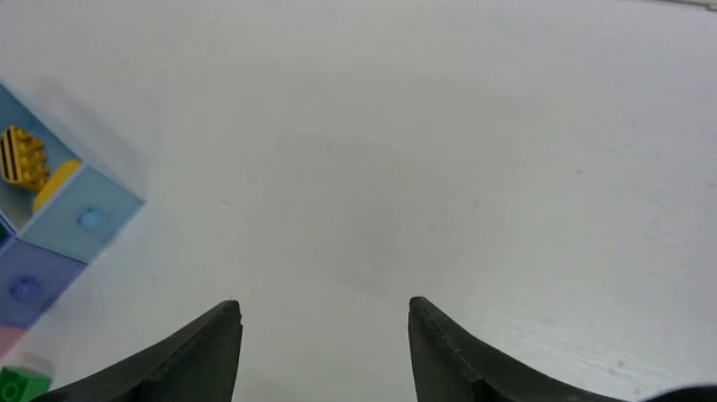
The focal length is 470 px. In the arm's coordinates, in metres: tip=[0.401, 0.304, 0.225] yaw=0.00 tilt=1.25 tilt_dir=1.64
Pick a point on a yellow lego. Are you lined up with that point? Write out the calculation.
Yellow lego: pixel (24, 169)
Going straight down, the gripper lands at: (392, 375)
Offset right in the picture ~ -0.314 m
Offset up in the picture ~ 0.181 m
Picture right, in the arm's axes = (cos(yaw), sin(yaw)) = (cos(0.00), sin(0.00)) = (1.000, 0.000)
Picture up, in the arm's axes = (-sin(yaw), cos(yaw)) = (0.000, 1.000)
Move = offset right * picture right + offset up * picture up = -0.314 * (1.000, 0.000) + 0.181 * (0.000, 1.000) = (-0.314, 0.181) m
Goal = tip + move = (0.401, 0.304) + (-0.314, 0.181) = (0.087, 0.485) m
Distance to move = sqrt((-0.314)**2 + 0.181**2) = 0.362 m
Lined up (within 0.02 m)? 0.362 >= 0.02, so no
